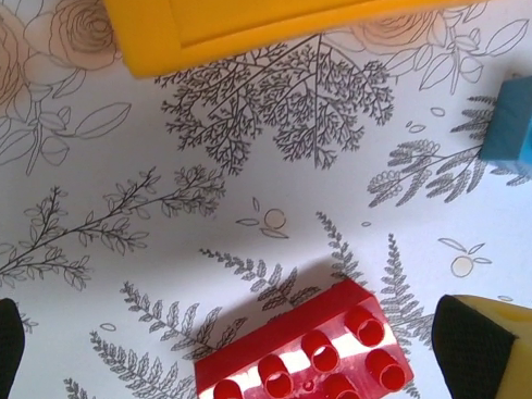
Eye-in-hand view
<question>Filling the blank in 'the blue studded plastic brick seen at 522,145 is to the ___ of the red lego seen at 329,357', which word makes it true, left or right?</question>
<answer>Right.</answer>
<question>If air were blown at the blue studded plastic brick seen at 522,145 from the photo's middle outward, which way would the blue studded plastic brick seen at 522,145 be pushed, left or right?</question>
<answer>Right.</answer>
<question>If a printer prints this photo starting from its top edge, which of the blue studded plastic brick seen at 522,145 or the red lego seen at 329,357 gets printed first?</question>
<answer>The blue studded plastic brick.</answer>
